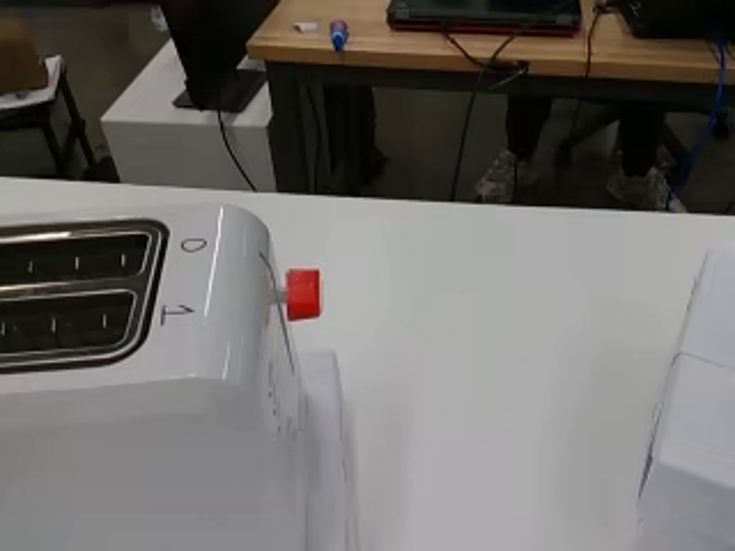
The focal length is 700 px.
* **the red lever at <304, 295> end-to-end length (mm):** 31
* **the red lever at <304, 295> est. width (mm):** 20
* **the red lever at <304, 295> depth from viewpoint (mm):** 400
